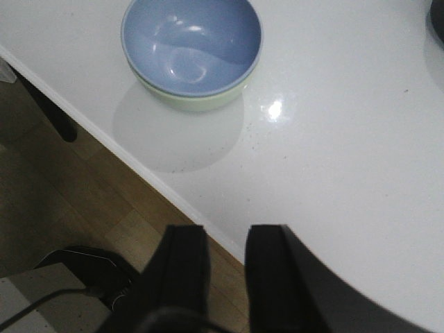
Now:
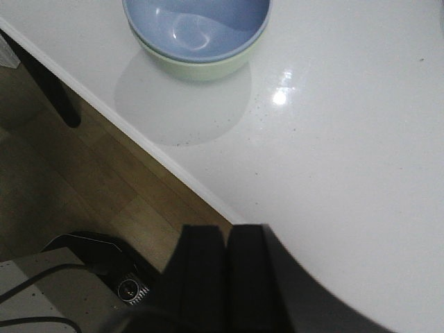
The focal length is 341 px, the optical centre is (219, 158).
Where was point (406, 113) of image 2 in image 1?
[390, 142]
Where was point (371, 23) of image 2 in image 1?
[357, 55]
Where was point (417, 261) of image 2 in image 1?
[401, 286]
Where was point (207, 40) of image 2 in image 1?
[202, 73]
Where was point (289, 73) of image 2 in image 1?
[280, 104]
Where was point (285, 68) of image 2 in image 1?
[276, 99]
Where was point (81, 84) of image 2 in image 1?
[81, 112]
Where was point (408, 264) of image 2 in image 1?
[392, 289]
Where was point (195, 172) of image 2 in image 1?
[190, 199]
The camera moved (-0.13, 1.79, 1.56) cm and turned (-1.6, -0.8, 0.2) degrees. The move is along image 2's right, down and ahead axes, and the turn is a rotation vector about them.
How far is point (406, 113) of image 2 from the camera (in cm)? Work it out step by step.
Match in image 1: (390, 142)
Lens distortion: small
Corrected for the turn = (390, 142) rotated by (1.6, 0.8, -0.2) degrees = (396, 132)
Shift in y = 132 - 113 = 19 px
Pixels from centre = 132 - 158 = -26 px
Depth = (focal length * move down - pixels from centre * move ahead) / shift = (341 * 1.79 - (-26) * 1.56) / 19 = (610.39 - (-40.56)) / 19 = 650.95 / 19 = 34.3 cm
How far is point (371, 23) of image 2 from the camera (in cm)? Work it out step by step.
Match in image 1: (357, 55)
Lens distortion: small
Corrected for the turn = (357, 55) rotated by (1.6, 0.8, -0.2) degrees = (363, 43)
Shift in y = 43 - 23 = 20 px
Pixels from centre = 43 - 158 = -115 px
Depth = (focal length * move down - pixels from centre * move ahead) / shift = (341 * 1.79 - (-115) * 1.56) / 20 = (610.39 - (-179.4)) / 20 = 789.79 / 20 = 39.5 cm
